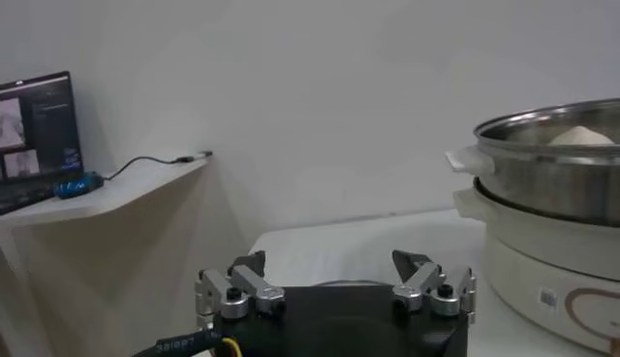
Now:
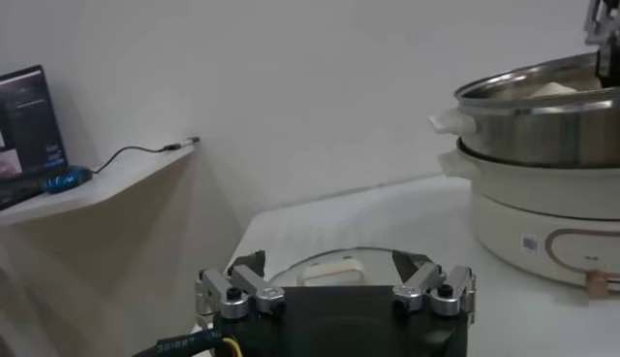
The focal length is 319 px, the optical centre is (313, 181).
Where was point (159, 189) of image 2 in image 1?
[168, 199]
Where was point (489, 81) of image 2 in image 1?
[511, 118]
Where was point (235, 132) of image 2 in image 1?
[249, 149]
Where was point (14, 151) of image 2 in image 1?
[33, 152]
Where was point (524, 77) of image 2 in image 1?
[549, 117]
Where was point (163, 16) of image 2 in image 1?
[188, 31]
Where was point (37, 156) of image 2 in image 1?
[55, 158]
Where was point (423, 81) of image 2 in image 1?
[443, 112]
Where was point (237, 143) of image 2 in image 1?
[250, 160]
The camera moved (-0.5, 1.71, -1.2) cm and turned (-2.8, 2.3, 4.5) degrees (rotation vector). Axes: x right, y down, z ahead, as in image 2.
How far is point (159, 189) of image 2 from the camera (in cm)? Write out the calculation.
Same point in image 1: (168, 199)
Lens distortion: small
Without the rotation = (168, 199) rotated by (2.8, -2.3, -4.5) degrees = (154, 196)
Shift in y = 196 − 189 = 7 px, too small to triangulate
Estimated depth ≈ 79.8 cm
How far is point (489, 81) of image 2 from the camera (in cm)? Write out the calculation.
Same point in image 1: (511, 118)
Lens distortion: small
Without the rotation = (511, 118) rotated by (2.8, -2.3, -4.5) degrees = (490, 89)
Shift in y = 89 − 81 = 8 px, too small to triangulate
Estimated depth ≈ 49.3 cm
